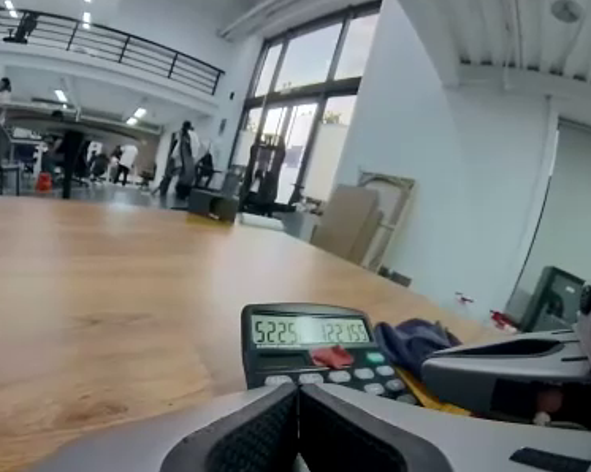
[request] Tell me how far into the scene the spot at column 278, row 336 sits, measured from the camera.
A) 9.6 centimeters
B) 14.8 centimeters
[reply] B
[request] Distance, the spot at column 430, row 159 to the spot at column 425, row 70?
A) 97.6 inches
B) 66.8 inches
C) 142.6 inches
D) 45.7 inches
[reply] D
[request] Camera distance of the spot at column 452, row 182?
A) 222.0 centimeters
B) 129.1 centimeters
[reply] A
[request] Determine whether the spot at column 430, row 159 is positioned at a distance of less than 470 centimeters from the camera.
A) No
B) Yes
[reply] B
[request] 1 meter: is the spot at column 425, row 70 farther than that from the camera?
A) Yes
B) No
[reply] A
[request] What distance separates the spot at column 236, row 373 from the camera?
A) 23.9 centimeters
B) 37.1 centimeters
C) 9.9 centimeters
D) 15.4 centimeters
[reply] D
